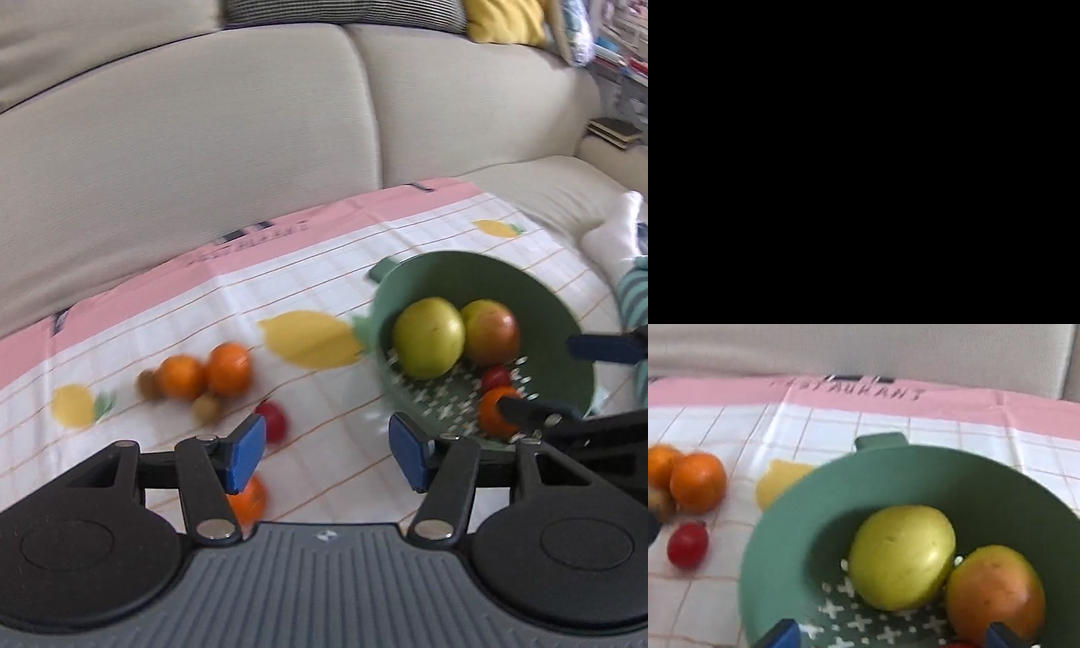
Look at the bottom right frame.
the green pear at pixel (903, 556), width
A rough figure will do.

6 cm

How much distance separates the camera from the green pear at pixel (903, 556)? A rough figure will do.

26 cm

